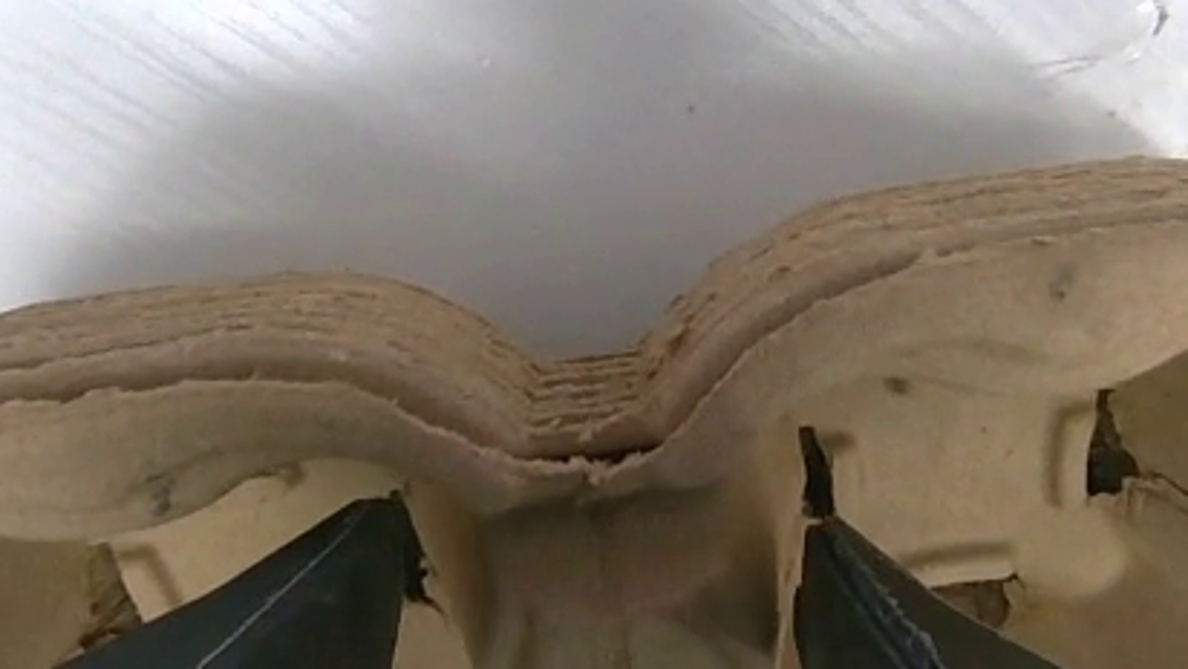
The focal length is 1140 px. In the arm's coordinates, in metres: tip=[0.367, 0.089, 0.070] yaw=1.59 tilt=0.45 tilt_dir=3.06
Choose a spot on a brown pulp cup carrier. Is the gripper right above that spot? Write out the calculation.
Brown pulp cup carrier: pixel (1149, 408)
Going straight down, the gripper lands at: (596, 535)
Offset right in the image ≈ 0.081 m
Offset up in the image ≈ 0.007 m
Image right, in the arm's axes = (cos(yaw), sin(yaw)) = (cos(1.59), sin(1.59)) = (-0.019, 1.000)
Image up, in the arm's axes = (-sin(yaw), cos(yaw)) = (-1.000, -0.019)
Move = offset right × image right + offset up × image up = 0.081 × (-0.019, 1.000) + 0.007 × (-1.000, -0.019) = (-0.009, 0.081) m
Target = tip + move = (0.367, 0.089) + (-0.009, 0.081) = (0.358, 0.170) m
Length of the move = √((-0.009)² + 0.081²) = 0.081 m
Lined up (within 0.02 m)? 0.081 ≥ 0.02, so no
